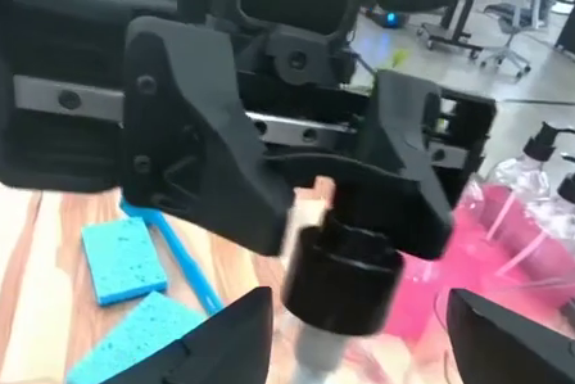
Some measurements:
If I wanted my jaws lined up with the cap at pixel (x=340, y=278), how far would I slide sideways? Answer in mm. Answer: Left by 6 mm
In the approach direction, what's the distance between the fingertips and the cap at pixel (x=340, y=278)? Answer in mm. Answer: Approximately 8 mm
